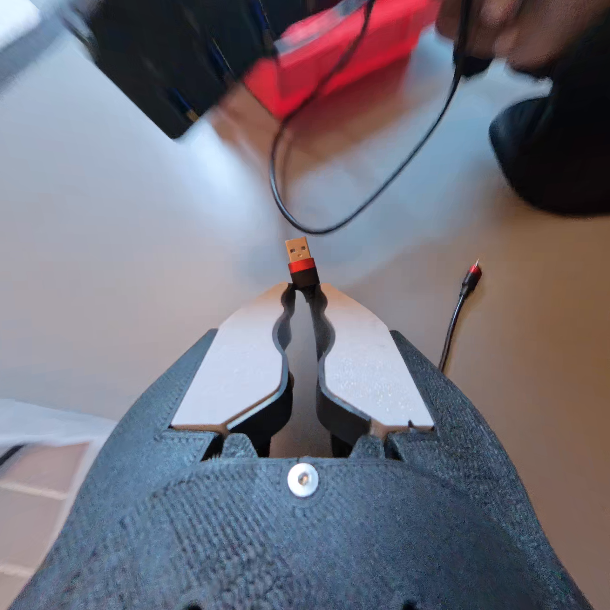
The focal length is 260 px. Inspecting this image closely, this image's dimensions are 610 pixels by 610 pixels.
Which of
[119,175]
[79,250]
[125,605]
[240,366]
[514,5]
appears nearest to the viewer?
[125,605]

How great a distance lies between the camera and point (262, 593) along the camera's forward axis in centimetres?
3.8

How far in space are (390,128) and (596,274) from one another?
214mm

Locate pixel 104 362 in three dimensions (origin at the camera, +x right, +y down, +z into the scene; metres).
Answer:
(-0.133, 0.038, 0.169)

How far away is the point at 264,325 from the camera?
0.097 metres

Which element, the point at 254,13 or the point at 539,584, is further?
the point at 254,13

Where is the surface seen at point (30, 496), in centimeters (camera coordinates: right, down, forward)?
(-15.5, 10.8, 14.5)

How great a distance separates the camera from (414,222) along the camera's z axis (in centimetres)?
21.4

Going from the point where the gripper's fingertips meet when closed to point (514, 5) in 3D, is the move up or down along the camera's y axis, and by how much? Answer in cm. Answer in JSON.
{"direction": "up", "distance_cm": 16.4}

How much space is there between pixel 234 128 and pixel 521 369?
0.306m

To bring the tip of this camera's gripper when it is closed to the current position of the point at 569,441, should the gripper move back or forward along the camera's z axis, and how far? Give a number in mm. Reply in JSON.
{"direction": "forward", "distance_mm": 22}

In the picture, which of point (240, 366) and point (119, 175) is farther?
point (119, 175)

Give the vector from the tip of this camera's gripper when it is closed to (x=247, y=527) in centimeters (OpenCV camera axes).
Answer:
(-0.9, 4.7, -10.1)

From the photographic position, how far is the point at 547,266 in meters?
0.207

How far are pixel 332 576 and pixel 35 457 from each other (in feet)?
0.667

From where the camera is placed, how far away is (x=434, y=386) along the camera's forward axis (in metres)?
0.074

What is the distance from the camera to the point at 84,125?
0.748 feet

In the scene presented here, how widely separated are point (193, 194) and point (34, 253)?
123mm

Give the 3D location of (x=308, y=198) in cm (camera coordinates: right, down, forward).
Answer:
(0.3, -9.1, 21.7)

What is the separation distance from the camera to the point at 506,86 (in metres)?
0.269

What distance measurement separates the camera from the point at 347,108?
250 mm

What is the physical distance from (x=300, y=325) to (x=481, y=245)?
164mm

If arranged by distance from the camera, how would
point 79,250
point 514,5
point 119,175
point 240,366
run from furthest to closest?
point 119,175
point 79,250
point 514,5
point 240,366

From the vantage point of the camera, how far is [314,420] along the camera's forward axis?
0.539ft

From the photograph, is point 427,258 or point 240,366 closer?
point 240,366

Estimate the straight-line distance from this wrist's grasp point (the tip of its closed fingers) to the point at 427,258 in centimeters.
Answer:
11.9

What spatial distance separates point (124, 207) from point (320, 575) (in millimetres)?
252
